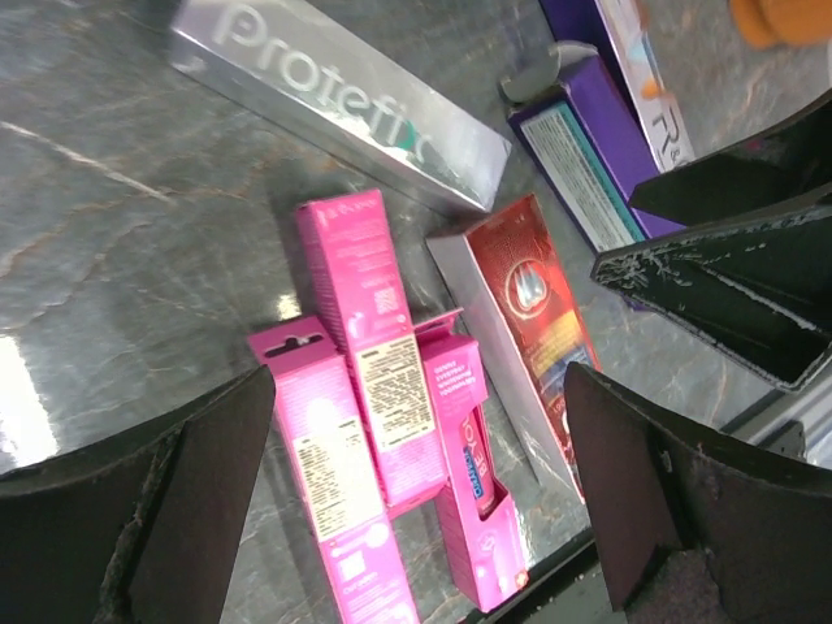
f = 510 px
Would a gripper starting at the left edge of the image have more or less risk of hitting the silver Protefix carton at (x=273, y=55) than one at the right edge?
more

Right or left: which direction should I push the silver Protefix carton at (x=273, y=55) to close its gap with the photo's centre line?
right

